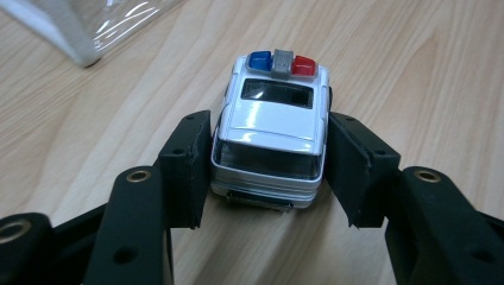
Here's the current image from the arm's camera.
I'm curious how wide the small white toy police car is. In mm, please.
36 mm
In the real world, how long is the small white toy police car (mm)?
57 mm
Depth reading at the small white toy police car (mm)?
82 mm
